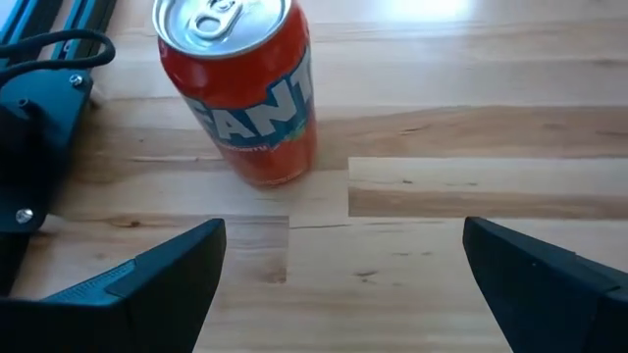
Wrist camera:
Estimate, in the real 3D scene, the distance from pixel (156,295) to the orange Fanta can @ (240,88). I need it in inches. Number only.
Answer:
3.3
Estimate, in the real 3D scene, the distance from pixel (275,89) to pixel (248,287). I need it in inches. Number only.
Answer:
5.0
Estimate, in the real 3D scene, the distance from pixel (245,327) to pixel (545,126). I need it in inches. Number only.
Answer:
9.8
Estimate, in the real 3D scene, the distance from pixel (304,79) to pixel (498,174). I need it in inches. Number only.
Answer:
6.2
Please report the distance between the lens and the orange Fanta can @ (240,88). I need it in inches. Number only.
Answer:
5.0
